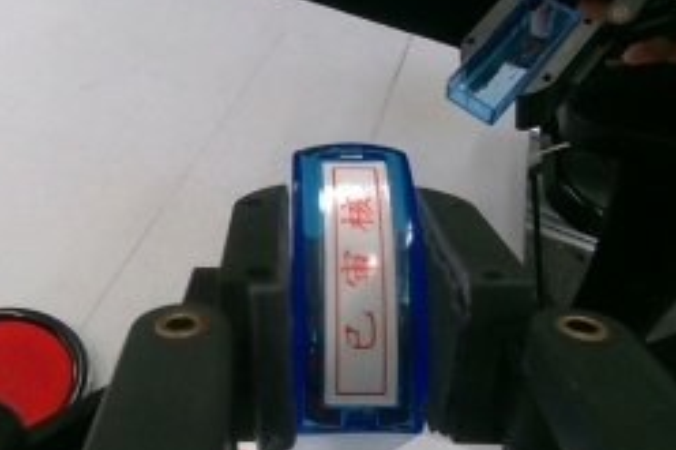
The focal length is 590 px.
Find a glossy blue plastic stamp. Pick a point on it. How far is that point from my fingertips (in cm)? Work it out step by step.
Where the fingertips would meet: at (334, 269), depth ~ 10.8 cm
Glossy blue plastic stamp: at (358, 246), depth ~ 10.2 cm
Forward = object depth - fingertip depth = 10.2 - 10.8 = -0.6 cm
Right of the fingertips ~ 0.4 cm
Down from the fingertips ~ -0.4 cm
Straight-line distance = sqrt(forward**2 + right**2 + down**2) = sqrt((-0.6)**2 + 0.4**2 + (-0.4)**2) = 0.8 cm
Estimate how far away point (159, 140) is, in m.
0.35
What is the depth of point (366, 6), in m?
0.53
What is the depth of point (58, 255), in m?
0.28
